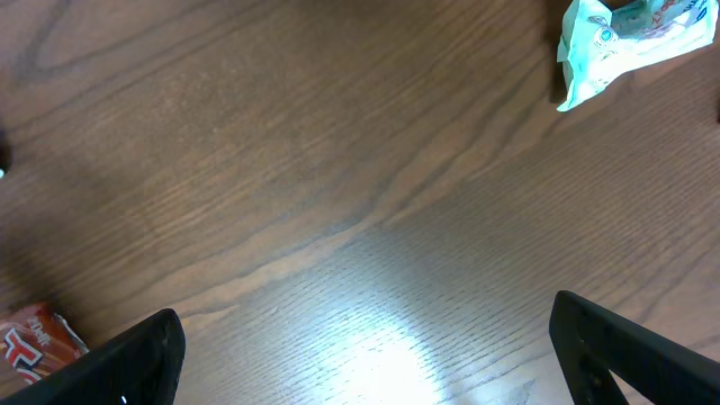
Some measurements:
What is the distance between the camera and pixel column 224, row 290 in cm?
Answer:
30.5
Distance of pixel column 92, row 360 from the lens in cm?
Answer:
6.7
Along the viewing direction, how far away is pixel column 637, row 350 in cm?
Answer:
6.6
